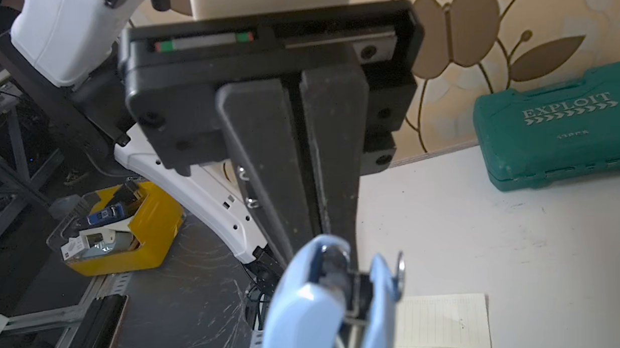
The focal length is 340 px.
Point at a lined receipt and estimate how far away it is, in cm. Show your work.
Location: (447, 322)
Edge pixels: (443, 295), (443, 347)
Apparent span = 347 − 295 = 52 px
Real span ≈ 6.4 cm
Depth = focal length × real span ÷ apparent span = 340 × 6.4 ÷ 52 = 41.8 cm
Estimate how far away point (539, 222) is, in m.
0.471
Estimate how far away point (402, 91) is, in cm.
12.4
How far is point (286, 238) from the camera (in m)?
0.092
